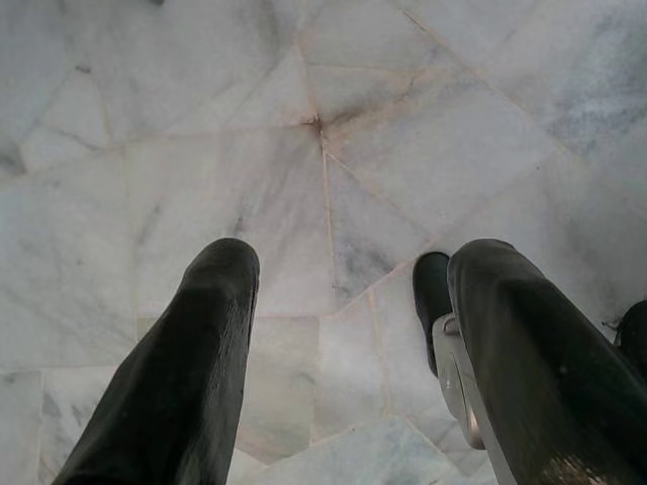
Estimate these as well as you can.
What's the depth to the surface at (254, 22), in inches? About 25.5 inches
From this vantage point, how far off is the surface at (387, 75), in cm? About 61.4 centimeters
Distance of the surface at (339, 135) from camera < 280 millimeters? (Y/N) N
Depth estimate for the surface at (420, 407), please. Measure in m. About 0.619 meters
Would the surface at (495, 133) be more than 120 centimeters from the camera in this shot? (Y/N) N
